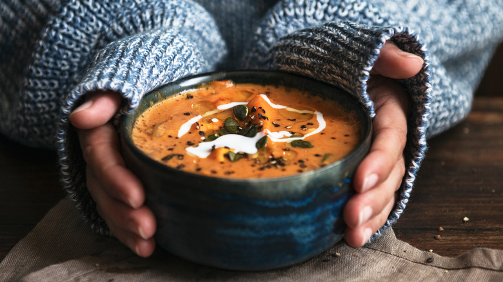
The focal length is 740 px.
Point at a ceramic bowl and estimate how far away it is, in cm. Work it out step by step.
Location: (248, 202)
Endpoints: (147, 198), (353, 190)
Apparent size = √((353 − 147)² + (198 − 190)²) = 206 px
True size ≈ 11.0 cm
Depth = focal length × true size / apparent size = 740 × 11.0 / 206 = 39.5 cm
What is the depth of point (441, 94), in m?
0.562
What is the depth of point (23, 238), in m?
0.468
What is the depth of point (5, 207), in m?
0.504
